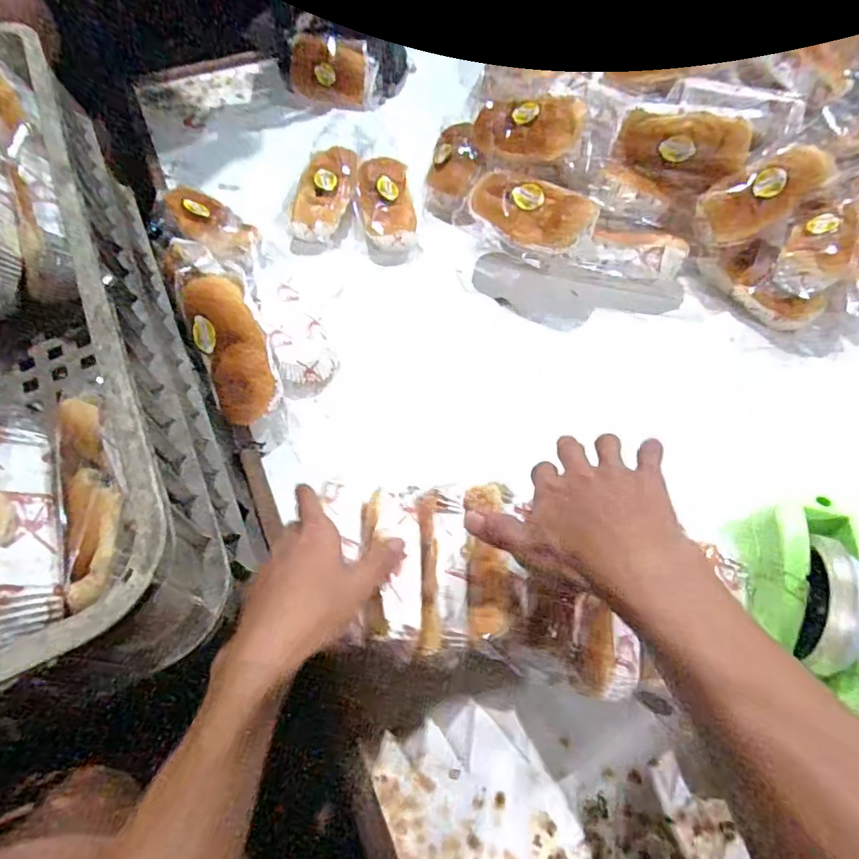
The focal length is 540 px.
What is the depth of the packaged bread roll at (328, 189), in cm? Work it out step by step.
Edge pixels: (340, 146), (307, 242)
Real span ≈ 12.7 cm
Span in the image = √((340 − 307)² + (242 − 146)²) = 102 px
Distance from the camera = focal length × real span / span in the image = 540 × 12.7 / 102 = 67.2 cm
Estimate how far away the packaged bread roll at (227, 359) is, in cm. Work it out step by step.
Edge pixels: (196, 273), (256, 422)
Real span ≈ 15.5 cm
Span in the image = √((256 − 196)² + (422 − 273)²) = 161 px
Distance from the camera = focal length × real span / span in the image = 540 × 15.5 / 161 = 52.0 cm
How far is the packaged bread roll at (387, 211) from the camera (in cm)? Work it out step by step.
Edge pixels: (375, 157), (396, 253)
Real span ≈ 12.3 cm
Span in the image = √((396 − 375)² + (253 − 157)²) = 98 px
Distance from the camera = focal length × real span / span in the image = 540 × 12.3 / 98 = 67.8 cm
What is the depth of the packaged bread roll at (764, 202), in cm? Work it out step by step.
Edge pixels: (696, 235), (830, 154)
Real span ≈ 16.7 cm
Span in the image = √((830 − 696)² + (235 − 154)²) = 157 px
Distance from the camera = focal length × real span / span in the image = 540 × 16.7 / 157 = 57.4 cm
